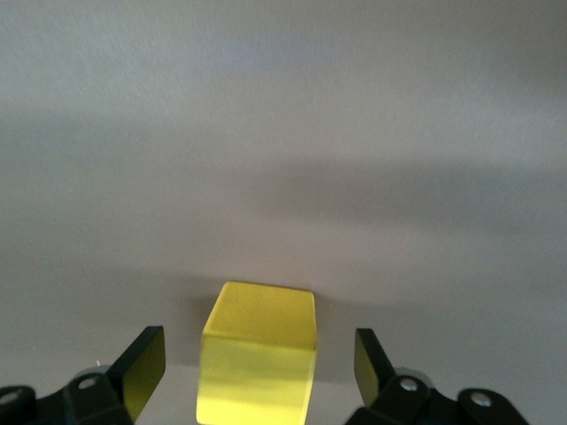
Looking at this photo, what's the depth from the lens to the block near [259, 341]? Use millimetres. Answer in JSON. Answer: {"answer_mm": 146}
